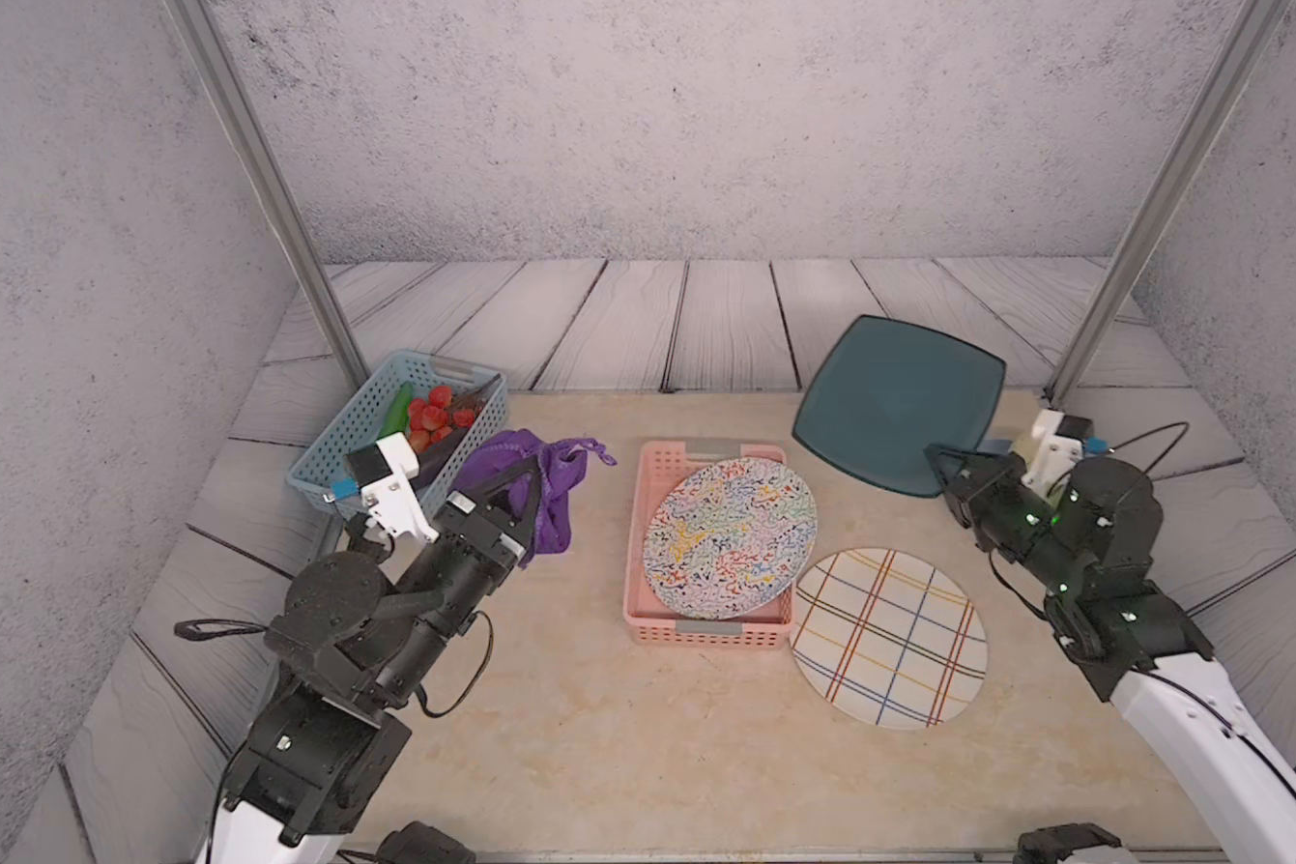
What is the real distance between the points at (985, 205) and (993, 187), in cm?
2.8
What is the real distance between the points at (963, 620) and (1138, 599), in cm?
39.2
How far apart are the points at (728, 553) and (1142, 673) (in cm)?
53.6
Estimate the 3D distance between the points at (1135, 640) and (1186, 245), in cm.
69.3
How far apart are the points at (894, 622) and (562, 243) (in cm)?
70.2
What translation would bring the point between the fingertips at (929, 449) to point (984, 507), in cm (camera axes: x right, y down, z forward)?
1.9, 5.2, -8.8
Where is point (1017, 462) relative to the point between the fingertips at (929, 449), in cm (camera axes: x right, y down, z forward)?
4.2, 1.1, -10.4
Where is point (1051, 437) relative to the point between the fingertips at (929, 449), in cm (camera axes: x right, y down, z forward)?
9.0, -1.2, -6.8
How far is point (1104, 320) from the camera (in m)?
1.130
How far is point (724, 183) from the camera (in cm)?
99.2
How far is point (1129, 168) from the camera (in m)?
0.977
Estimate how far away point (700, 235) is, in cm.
105.2
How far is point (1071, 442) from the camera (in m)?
0.670
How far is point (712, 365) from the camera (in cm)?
123.7
